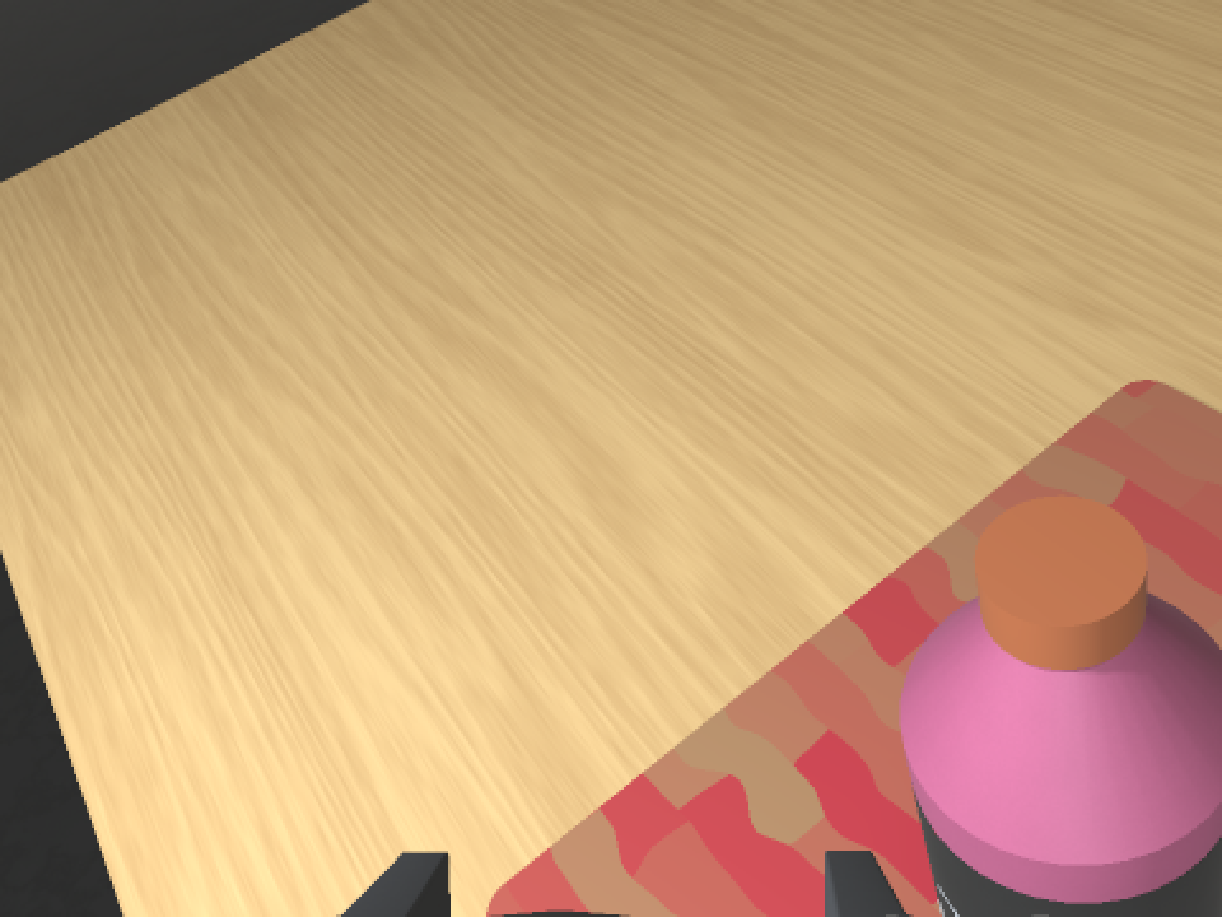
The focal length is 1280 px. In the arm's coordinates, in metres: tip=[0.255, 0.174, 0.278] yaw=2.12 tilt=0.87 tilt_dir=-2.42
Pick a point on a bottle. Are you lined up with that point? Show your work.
Bottle: at (1073, 732)
Going straight down, the gripper lands: below the picture
Gap right in the picture: about 0.060 m
Gap up in the picture: about 0.058 m
Picture right, in the arm's axes = (cos(yaw), sin(yaw)) = (cos(2.12), sin(2.12)) = (-0.522, 0.853)
Picture up, in the arm's axes = (-sin(yaw), cos(yaw)) = (-0.853, -0.522)
Move = gap right * picture right + gap up * picture up = 0.060 * (-0.522, 0.853) + 0.058 * (-0.853, -0.522) = (-0.081, 0.021) m
Goal = tip + move = (0.255, 0.174) + (-0.081, 0.021) = (0.174, 0.195) m
Distance to move = sqrt((-0.081)^2 + 0.021^2) = 0.084 m
Lined up (within 0.02 m)? 0.084 >= 0.02, so no
